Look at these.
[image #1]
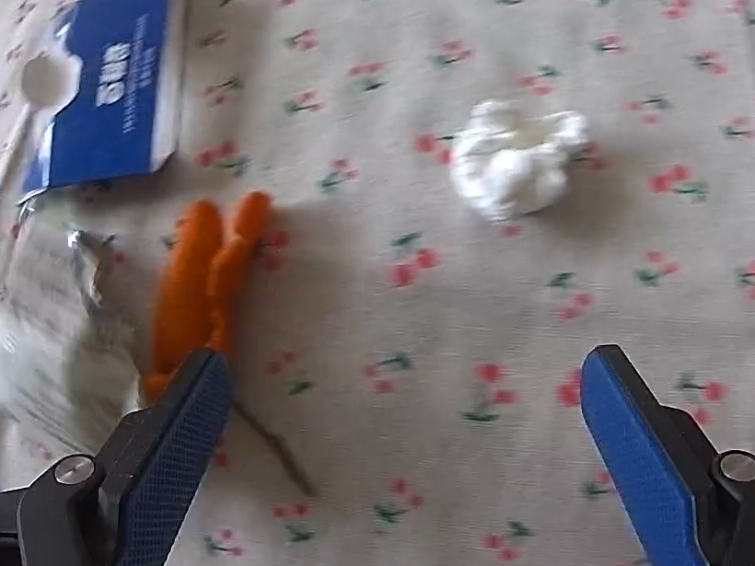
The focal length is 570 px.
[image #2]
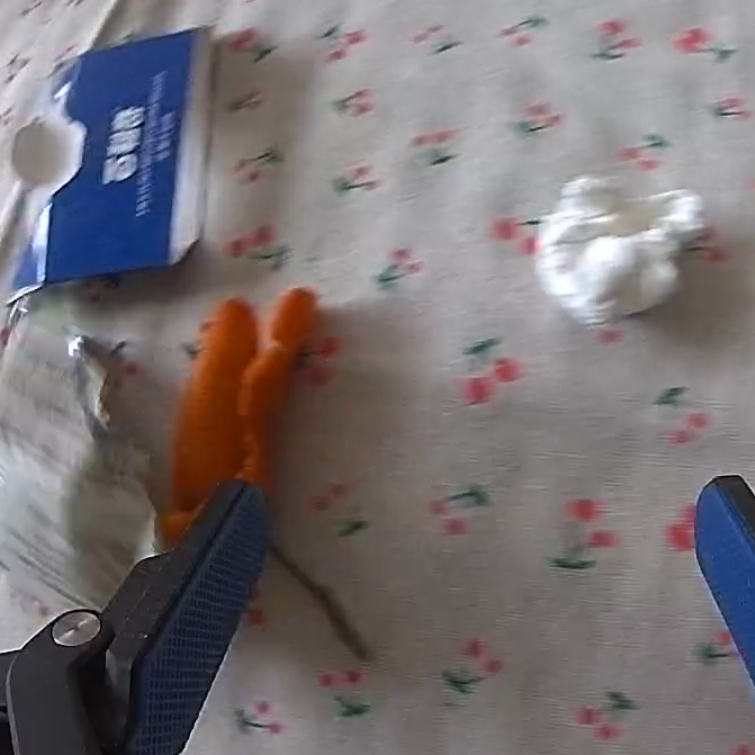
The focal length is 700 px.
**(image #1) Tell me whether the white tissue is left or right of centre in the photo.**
right

